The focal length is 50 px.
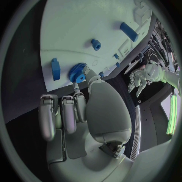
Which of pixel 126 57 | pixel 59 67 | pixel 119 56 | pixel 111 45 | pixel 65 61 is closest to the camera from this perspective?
pixel 59 67

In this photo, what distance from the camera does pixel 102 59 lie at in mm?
156

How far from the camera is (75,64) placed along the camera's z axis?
0.369 feet

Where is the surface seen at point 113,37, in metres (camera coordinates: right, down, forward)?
(0.057, -0.103, 0.089)

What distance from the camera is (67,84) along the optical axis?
0.165 meters

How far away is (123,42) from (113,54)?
0.057m

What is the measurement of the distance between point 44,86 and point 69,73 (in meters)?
0.077

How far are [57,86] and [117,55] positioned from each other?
0.760 feet

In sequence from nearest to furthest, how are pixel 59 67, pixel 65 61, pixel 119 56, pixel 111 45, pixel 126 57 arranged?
pixel 59 67
pixel 65 61
pixel 111 45
pixel 119 56
pixel 126 57

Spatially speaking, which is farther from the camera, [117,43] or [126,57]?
[126,57]

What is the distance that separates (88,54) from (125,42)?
149mm

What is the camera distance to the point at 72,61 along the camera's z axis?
10.0 cm

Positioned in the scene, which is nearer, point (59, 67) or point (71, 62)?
point (59, 67)

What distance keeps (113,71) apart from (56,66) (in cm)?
40.1

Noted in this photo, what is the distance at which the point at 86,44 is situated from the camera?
0.248 ft

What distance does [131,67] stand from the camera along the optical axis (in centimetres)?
115.1

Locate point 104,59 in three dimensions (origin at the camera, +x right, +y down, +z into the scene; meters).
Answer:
(0.052, -0.089, 0.163)

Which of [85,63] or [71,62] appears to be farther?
[85,63]

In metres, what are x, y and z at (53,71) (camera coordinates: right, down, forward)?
(-0.054, -0.023, 0.061)

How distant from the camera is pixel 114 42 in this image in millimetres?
105

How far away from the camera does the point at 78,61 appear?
0.112 meters

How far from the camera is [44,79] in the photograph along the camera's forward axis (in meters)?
0.085

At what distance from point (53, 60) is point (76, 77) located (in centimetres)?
6.4
